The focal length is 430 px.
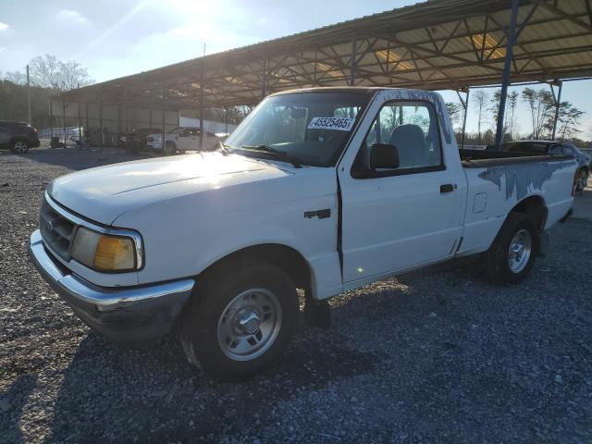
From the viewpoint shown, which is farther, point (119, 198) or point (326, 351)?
point (326, 351)

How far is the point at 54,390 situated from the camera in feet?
8.62

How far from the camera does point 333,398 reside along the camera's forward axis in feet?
8.80

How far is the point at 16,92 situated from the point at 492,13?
67.2 meters

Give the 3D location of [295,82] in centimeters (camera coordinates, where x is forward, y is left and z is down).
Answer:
(2317, 3, -753)

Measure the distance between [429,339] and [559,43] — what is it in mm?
14014

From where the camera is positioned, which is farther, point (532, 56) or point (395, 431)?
point (532, 56)

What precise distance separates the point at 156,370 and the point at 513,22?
10245 millimetres

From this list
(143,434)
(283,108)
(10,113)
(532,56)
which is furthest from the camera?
(10,113)

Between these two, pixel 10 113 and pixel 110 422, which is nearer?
pixel 110 422

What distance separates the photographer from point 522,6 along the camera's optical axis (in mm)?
11203

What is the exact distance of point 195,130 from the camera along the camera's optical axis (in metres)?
27.6

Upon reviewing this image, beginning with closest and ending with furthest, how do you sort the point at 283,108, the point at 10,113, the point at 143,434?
the point at 143,434
the point at 283,108
the point at 10,113

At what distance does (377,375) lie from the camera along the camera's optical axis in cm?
297

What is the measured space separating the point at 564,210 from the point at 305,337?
399 centimetres

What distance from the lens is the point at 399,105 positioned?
11.4 feet

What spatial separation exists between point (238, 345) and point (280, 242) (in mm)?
730

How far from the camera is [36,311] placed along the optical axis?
3.64 meters

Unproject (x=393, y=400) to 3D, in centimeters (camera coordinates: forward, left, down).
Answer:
(268, -61, 112)

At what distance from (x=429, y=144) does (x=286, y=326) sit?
79.2 inches

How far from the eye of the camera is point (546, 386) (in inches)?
114

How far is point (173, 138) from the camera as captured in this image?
2664 cm

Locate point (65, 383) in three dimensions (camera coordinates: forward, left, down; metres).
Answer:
(2.71, 1.46, 1.02)
